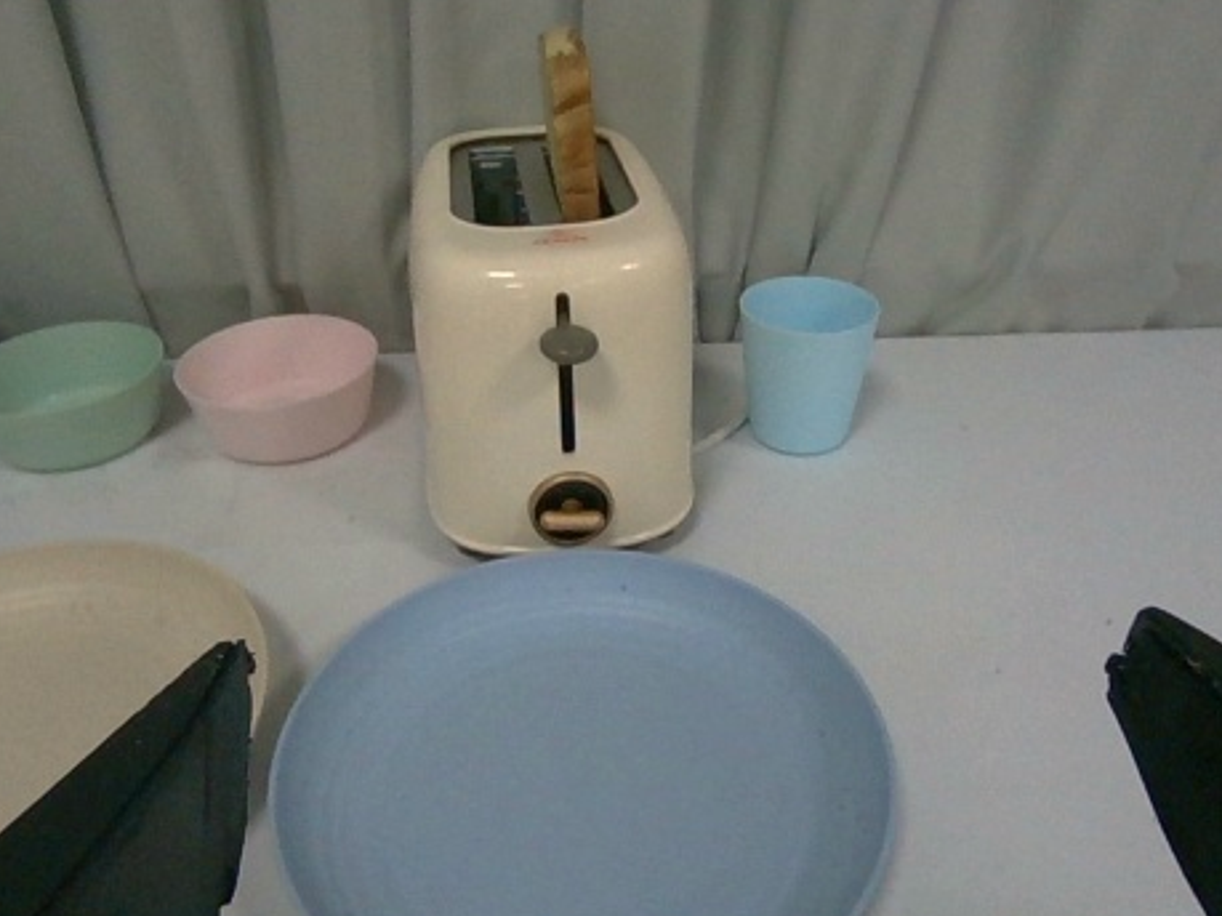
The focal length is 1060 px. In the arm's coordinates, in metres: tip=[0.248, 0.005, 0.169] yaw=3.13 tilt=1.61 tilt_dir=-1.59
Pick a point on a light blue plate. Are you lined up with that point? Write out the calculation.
Light blue plate: at (581, 792)
Going straight down, the gripper lands: below the image
Offset right in the image ≈ -0.005 m
Offset up in the image ≈ 0.210 m
Image right, in the arm's axes = (cos(yaw), sin(yaw)) = (cos(3.13), sin(3.13)) = (-1.000, 0.012)
Image up, in the arm's axes = (-sin(yaw), cos(yaw)) = (-0.012, -1.000)
Move = offset right * image right + offset up * image up = -0.005 * (-1.000, 0.012) + 0.210 * (-0.012, -1.000) = (0.002, -0.210) m
Goal = tip + move = (0.248, 0.005) + (0.002, -0.210) = (0.250, -0.205) m
Length of the move = sqrt(0.002^2 + (-0.210)^2) = 0.210 m
Lined up (within 0.02 m)? 0.210 >= 0.02, so no
